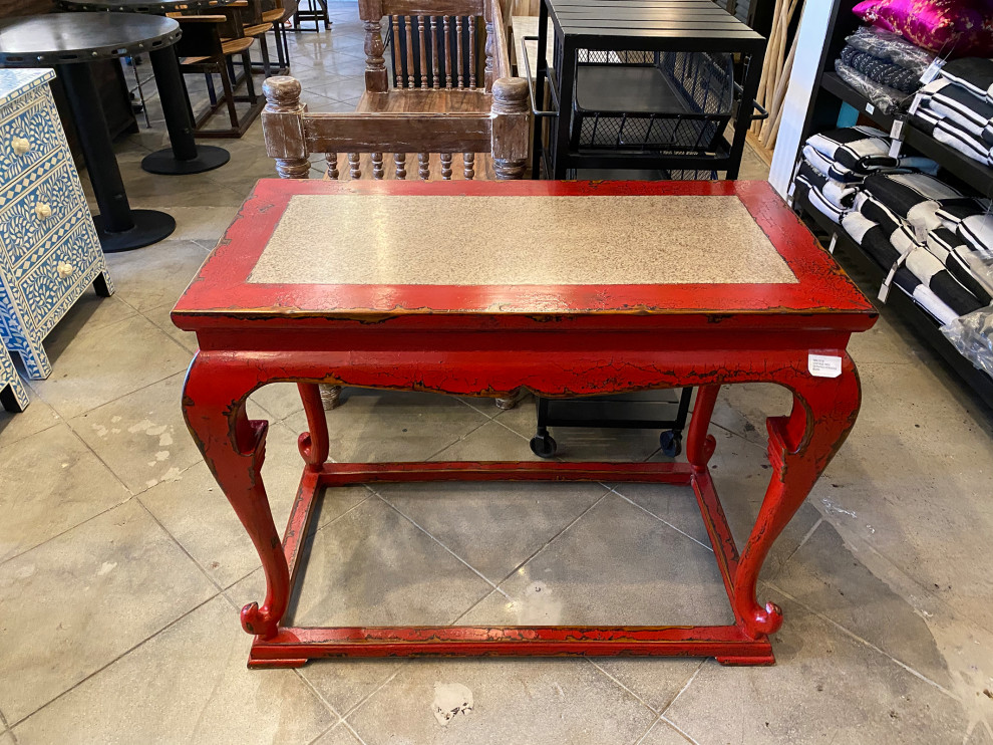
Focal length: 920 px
(1) In the actual world, the plastic-wrapped bedding package near (891,48) is how far from the table top near (519,254), in feet? Leave out the unit.
Solution: 6.4
(2) How big is the table top near (519,254) along its longest side, in feet? Leave out the unit.
Solution: 3.5
(3) Can you estimate how far the red lacquered console table near (514,335) is from the curved cabriole leg near (793,477), in feet? Leave out the unit.
Solution: 1.8
(4) Which object, the plastic-wrapped bedding package near (891,48) or the red lacquered console table near (514,335), has more distance to the camera?
Solution: plastic-wrapped bedding package
